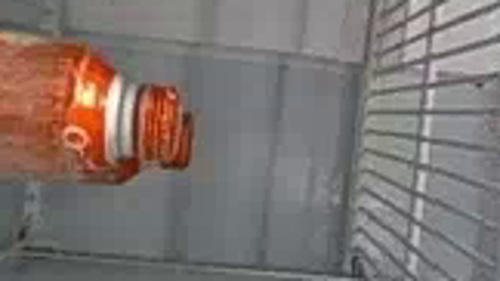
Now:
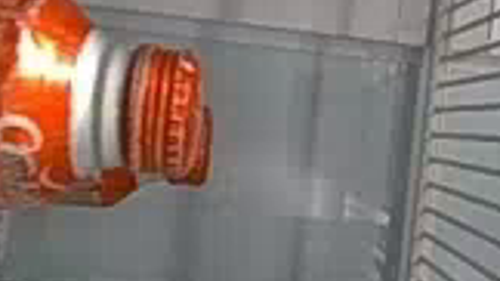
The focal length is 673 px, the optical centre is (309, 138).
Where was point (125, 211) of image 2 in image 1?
[131, 190]
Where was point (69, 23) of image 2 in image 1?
[103, 73]
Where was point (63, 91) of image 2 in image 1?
[100, 112]
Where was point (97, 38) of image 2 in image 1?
[118, 81]
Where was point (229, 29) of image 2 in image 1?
[210, 49]
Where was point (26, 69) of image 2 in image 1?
[80, 100]
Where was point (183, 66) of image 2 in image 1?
[169, 96]
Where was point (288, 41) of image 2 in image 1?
[256, 59]
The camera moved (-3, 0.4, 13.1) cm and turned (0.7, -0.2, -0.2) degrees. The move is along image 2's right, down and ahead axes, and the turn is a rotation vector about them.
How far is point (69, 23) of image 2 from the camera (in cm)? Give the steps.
Match in image 1: (103, 73)
Lens distortion: small
With the camera's turn undone = (103, 73) rotated by (-0.7, 0.2, 0.2) degrees = (106, 81)
Parallax in y = 81 - 23 = 58 px
Pixels from centre = 81 - 138 = -57 px
Depth = (focal length × move down - pixels from centre × move ahead) / parallax = (673 × 0.4 - (-57) × 13.1) / 58 = (269.2 - (-746.7)) / 58 = 1015.9 / 58 = 17.5 cm
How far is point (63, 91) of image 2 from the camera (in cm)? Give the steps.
Match in image 1: (100, 112)
Lens distortion: small
With the camera's turn undone = (100, 112) rotated by (-0.7, 0.2, 0.2) degrees = (103, 120)
Parallax in x = 103 - 63 = 40 px
Pixels from centre = 103 - 309 = -206 px
Depth = (focal length × move right - pixels from centre × move ahead) / parallax = (673 × (-3) - (-206) × 13.1) / 40 = (-2019 - (-2698.6)) / 40 = 679.6 / 40 = 17.0 cm
